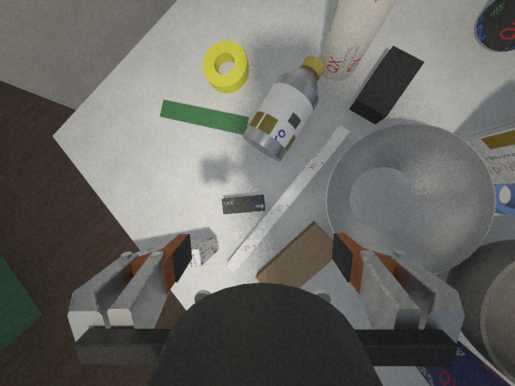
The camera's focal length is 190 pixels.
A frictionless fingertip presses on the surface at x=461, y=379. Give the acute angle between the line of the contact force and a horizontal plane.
0 degrees
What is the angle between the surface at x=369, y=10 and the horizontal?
90 degrees
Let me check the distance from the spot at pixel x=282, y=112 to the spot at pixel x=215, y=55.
15 cm
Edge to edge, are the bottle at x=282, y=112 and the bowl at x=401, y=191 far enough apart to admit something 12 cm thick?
No
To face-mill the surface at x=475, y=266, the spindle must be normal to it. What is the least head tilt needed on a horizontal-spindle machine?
8 degrees
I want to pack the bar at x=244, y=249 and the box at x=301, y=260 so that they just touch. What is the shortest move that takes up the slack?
3 cm
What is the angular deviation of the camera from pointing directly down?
8 degrees
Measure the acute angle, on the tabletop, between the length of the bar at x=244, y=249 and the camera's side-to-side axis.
51 degrees
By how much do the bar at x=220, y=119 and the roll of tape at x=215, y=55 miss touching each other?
3 cm
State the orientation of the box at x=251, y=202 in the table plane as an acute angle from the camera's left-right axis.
6 degrees
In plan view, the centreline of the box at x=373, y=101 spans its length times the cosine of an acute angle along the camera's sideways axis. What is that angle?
57 degrees
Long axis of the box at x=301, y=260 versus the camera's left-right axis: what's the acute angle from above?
44 degrees
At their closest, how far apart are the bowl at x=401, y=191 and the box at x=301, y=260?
2 cm
